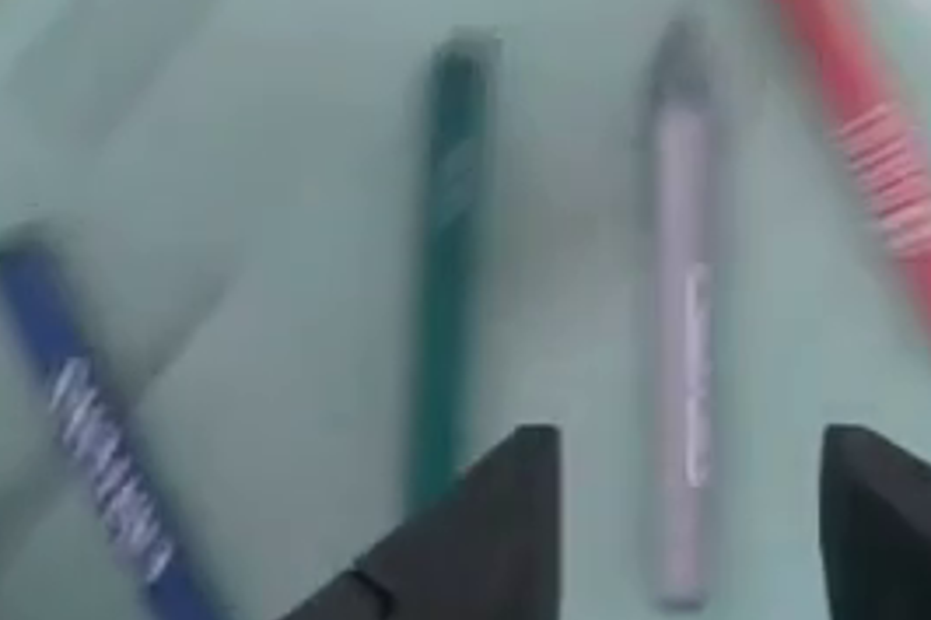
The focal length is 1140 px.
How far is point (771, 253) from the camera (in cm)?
17.5
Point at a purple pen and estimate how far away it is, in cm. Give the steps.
Pixel: (680, 134)
Opposite edges: (682, 19), (682, 607)
Size in pixels = 607 - 19 = 588 px
True size ~ 8.9 cm
Distance = focal length * true size / size in pixels = 1140 * 8.9 / 588 = 17.3 cm
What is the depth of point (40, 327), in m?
0.161
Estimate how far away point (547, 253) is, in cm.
17.0
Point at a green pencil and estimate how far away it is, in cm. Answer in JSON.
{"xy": [453, 183], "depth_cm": 16.7}
